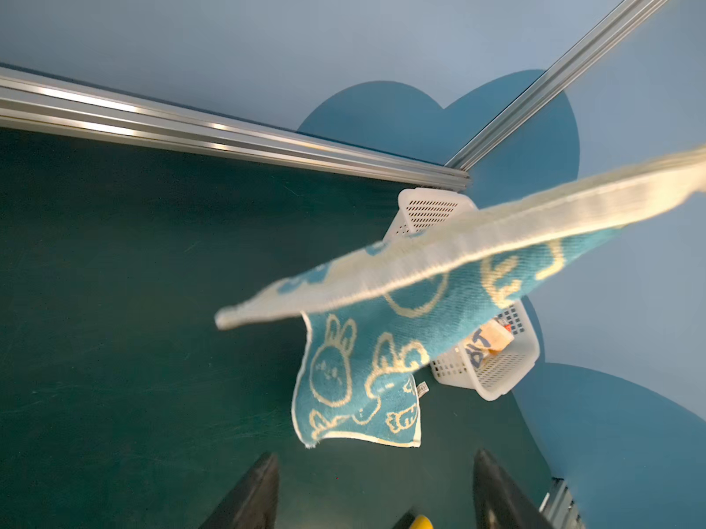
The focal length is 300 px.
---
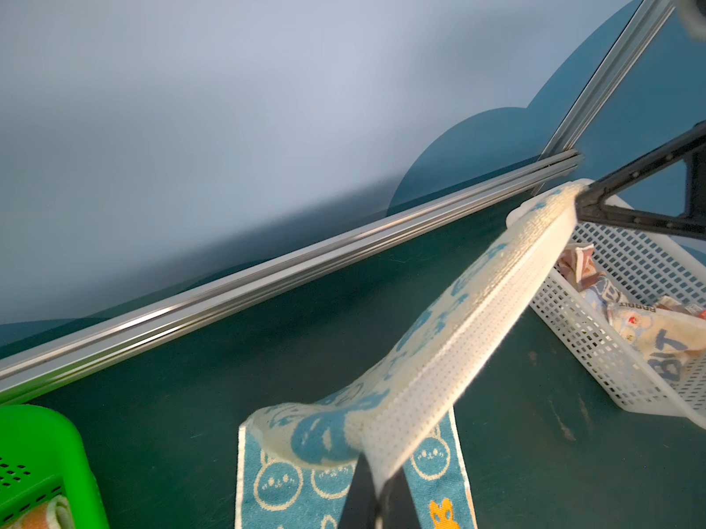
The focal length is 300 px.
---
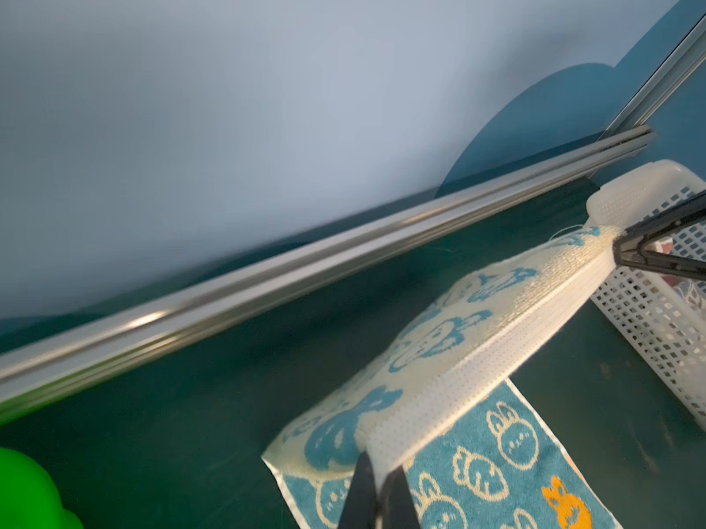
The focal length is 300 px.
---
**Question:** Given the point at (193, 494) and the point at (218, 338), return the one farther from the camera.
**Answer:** the point at (218, 338)

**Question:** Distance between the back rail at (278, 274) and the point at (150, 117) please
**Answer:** 140 millimetres

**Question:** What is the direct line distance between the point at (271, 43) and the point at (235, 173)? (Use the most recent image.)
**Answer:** 86 millimetres

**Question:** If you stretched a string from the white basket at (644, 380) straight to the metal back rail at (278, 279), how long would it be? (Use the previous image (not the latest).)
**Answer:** 465 millimetres

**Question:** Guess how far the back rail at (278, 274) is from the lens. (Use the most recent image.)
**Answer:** 279 millimetres

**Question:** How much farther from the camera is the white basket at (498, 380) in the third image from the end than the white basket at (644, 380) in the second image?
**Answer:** 121 millimetres

